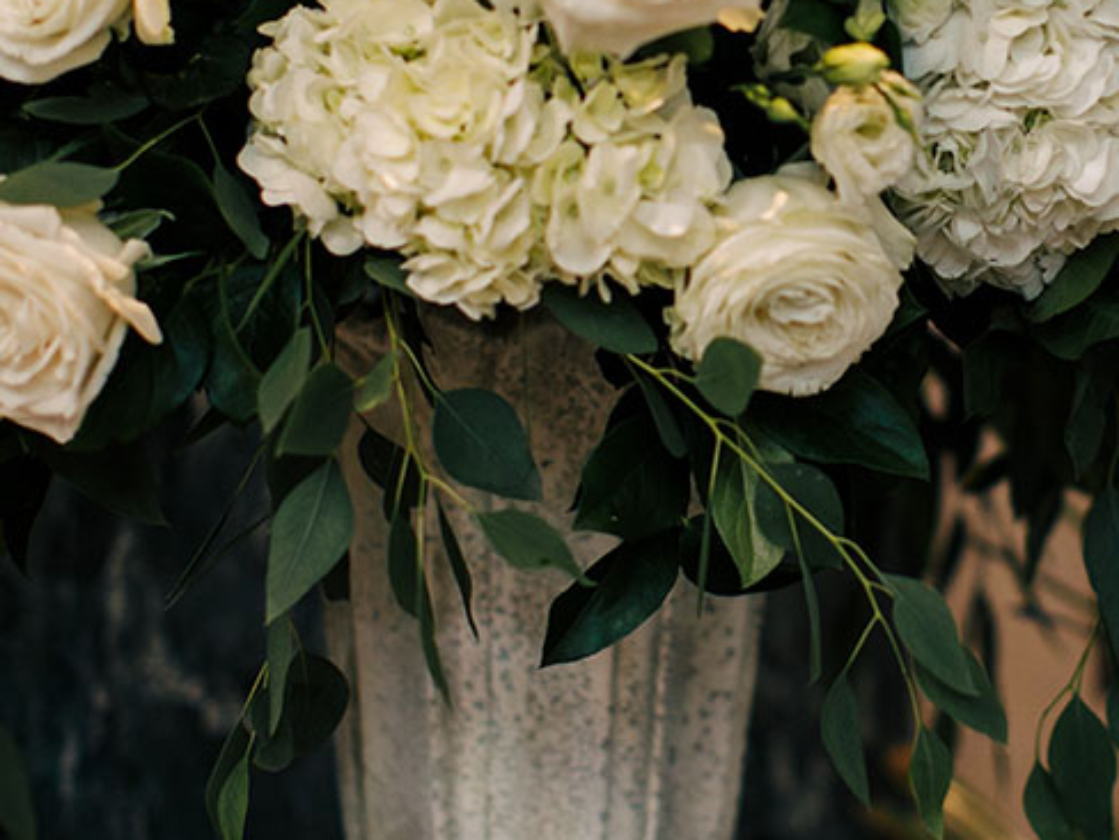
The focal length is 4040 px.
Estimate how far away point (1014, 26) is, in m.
1.072
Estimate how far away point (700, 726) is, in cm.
123.8
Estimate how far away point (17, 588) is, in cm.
144.5
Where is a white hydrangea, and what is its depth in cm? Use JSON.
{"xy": [471, 125], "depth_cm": 103.9}
